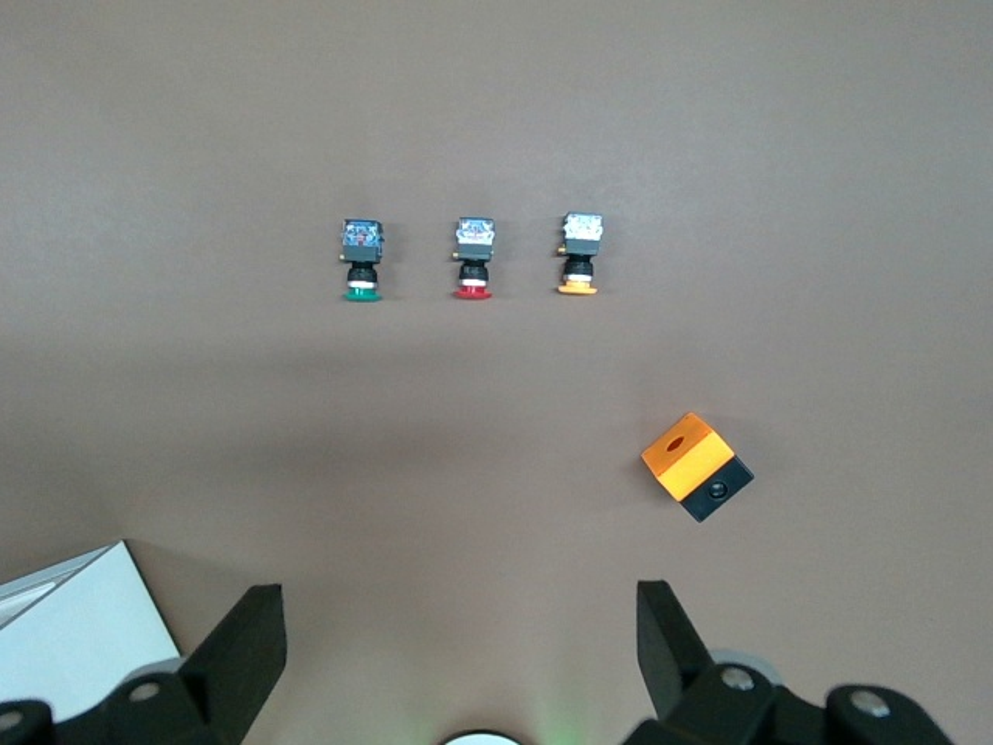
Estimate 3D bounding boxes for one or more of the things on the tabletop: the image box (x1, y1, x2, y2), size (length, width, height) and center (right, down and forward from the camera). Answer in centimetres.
orange and black block: [642, 413, 754, 522]; [7.4, 7.1, 7.5]; [20.0, 9.0, 61.3] cm
orange and black block: [557, 213, 604, 295]; [7.5, 3.8, 2.9]; [8.2, -11.7, 59.7] cm

